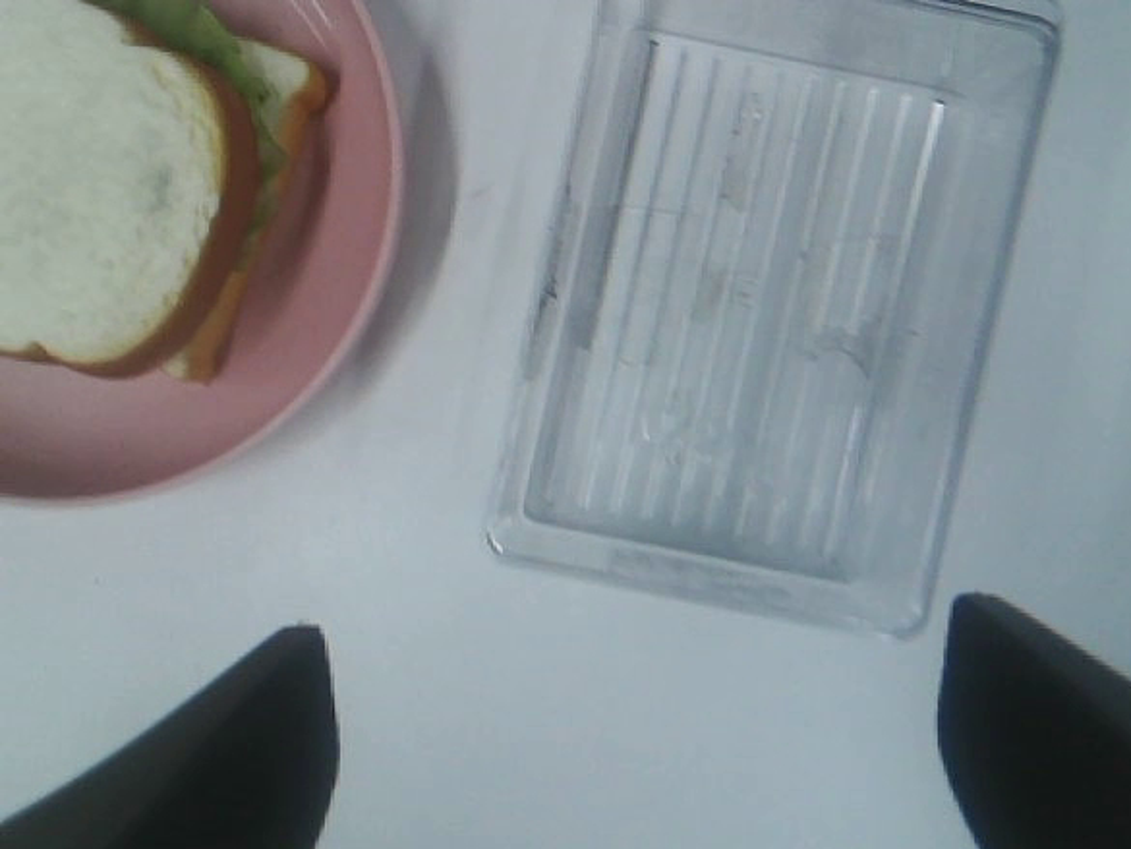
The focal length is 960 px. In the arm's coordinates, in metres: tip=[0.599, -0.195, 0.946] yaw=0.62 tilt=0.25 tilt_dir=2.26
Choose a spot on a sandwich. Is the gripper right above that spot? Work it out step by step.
Sandwich: pixel (151, 124)
Spot straight below the gripper: (613, 448)
Gap right in the image ≈ -0.128 m
Gap up in the image ≈ 0.095 m
Image right, in the arm's axes = (cos(yaw), sin(yaw)) = (cos(0.62), sin(0.62)) = (0.814, 0.581)
Image up, in the arm's axes = (-sin(yaw), cos(yaw)) = (-0.581, 0.814)
Move = gap right × image right + gap up × image up = -0.128 × (0.814, 0.581) + 0.095 × (-0.581, 0.814) = (-0.159, 0.003) m
Target = tip + move = (0.599, -0.195) + (-0.159, 0.003) = (0.440, -0.192) m
Distance to move = √((-0.159)² + 0.003²) = 0.159 m
Lined up (within 0.02 m)? 0.159 ≥ 0.02, so no
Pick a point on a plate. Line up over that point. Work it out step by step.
Plate: pixel (80, 436)
Spot straight below the gripper: (613, 448)
Gap right in the image ≈ -0.172 m
Gap up in the image ≈ 0.004 m
Image right, in the arm's axes = (cos(yaw), sin(yaw)) = (cos(0.62), sin(0.62)) = (0.814, 0.581)
Image up, in the arm's axes = (-sin(yaw), cos(yaw)) = (-0.581, 0.814)
Move = gap right × image right + gap up × image up = -0.172 × (0.814, 0.581) + 0.004 × (-0.581, 0.814) = (-0.142, -0.097) m
Target = tip + move = (0.599, -0.195) + (-0.142, -0.097) = (0.457, -0.292) m
Distance to move = √((-0.142)² + (-0.097)²) = 0.172 m
Lined up to begin with (within 0.02 m)? 0.172 ≥ 0.02, so no
